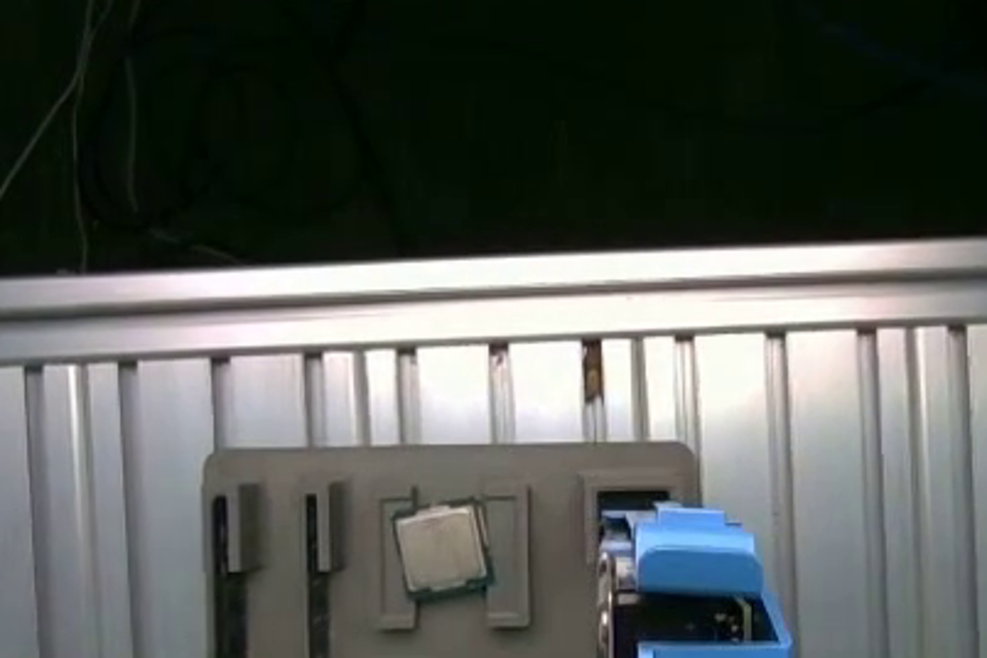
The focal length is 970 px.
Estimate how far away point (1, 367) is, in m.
0.411
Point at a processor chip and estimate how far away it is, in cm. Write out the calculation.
Pixel: (443, 546)
Opposite edges: (401, 556), (486, 542)
Span in the image = sqrt((486 - 401)^2 + (556 - 542)^2) = 86 px
True span ≈ 3.5 cm
Distance = focal length * true span / span in the image = 970 * 3.5 / 86 = 39.5 cm
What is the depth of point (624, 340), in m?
0.420
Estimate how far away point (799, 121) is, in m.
1.231
